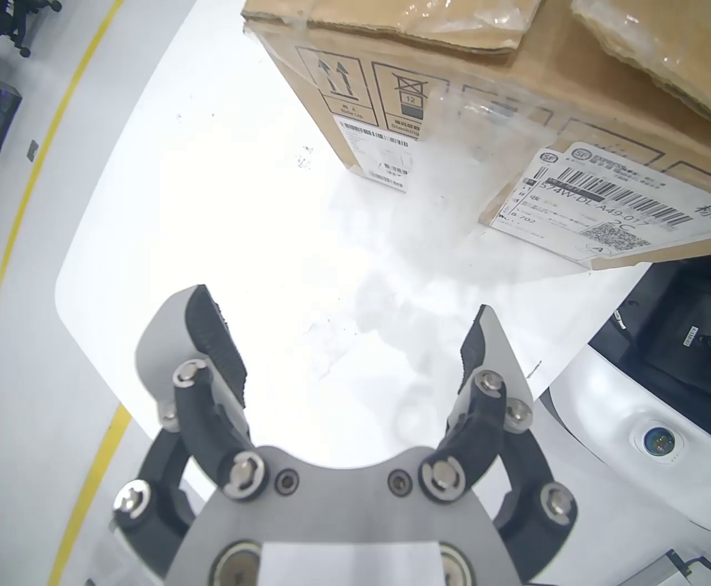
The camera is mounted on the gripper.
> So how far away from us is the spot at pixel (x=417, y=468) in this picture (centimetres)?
6.0 centimetres
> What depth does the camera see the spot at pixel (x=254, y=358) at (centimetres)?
29.7 centimetres
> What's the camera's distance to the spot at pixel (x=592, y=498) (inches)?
27.1 inches
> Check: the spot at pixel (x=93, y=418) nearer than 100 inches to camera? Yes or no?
yes
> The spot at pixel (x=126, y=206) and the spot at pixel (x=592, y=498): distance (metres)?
1.284 metres
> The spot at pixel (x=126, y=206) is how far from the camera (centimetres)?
34.9 centimetres
